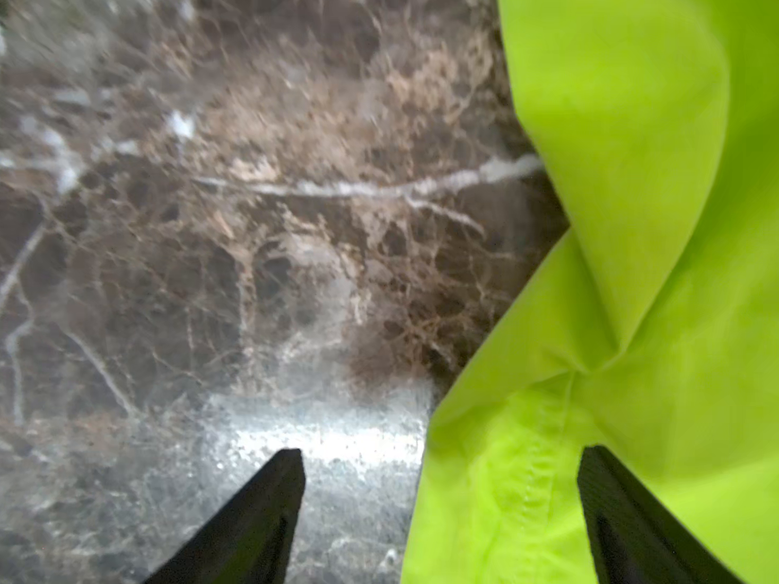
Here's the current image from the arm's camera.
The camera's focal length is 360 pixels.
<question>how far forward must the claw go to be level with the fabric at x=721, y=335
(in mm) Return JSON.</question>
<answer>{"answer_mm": 27}</answer>
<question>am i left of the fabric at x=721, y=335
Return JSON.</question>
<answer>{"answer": true}</answer>
